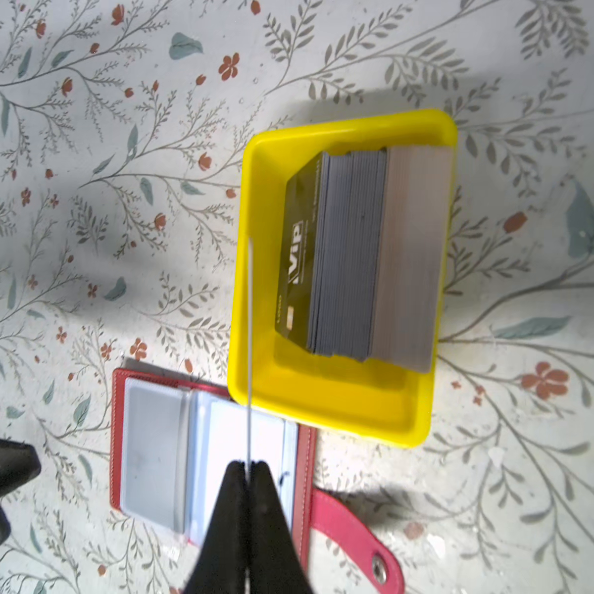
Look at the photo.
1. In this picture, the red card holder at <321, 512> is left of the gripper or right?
right
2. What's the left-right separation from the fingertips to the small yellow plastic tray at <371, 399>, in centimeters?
5.9 centimeters right
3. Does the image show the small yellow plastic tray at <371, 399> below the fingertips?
no
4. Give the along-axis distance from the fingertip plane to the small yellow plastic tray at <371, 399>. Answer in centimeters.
6.6 centimeters
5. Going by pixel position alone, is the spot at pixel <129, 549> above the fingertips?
no
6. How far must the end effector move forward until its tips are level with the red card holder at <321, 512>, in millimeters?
56 millimeters
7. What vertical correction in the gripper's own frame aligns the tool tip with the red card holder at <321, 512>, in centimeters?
10.2 centimeters down
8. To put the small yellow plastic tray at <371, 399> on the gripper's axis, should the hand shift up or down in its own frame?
down
